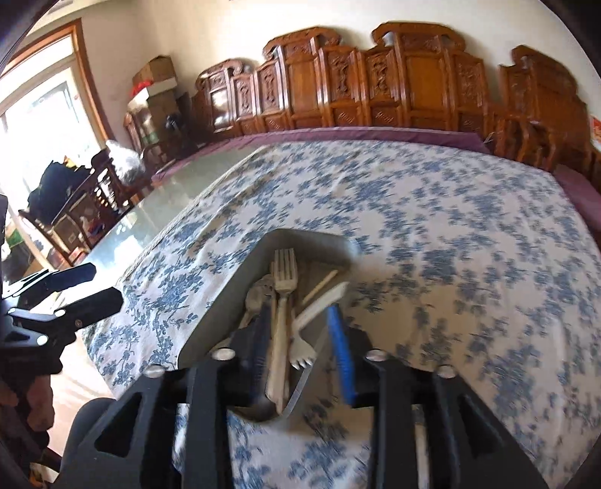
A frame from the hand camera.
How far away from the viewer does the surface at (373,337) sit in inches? 8.5
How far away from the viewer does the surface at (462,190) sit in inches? 14.5
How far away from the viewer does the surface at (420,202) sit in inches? 14.4
